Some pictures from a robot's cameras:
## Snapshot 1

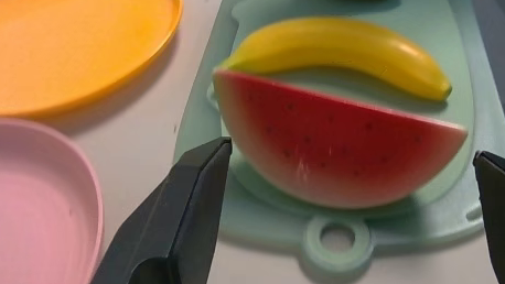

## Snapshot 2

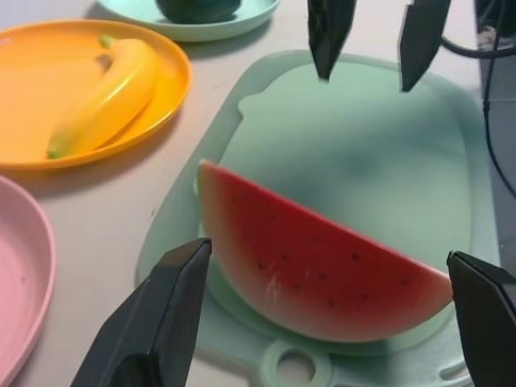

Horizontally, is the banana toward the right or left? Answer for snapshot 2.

left

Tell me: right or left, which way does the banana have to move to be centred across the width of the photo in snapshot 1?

left

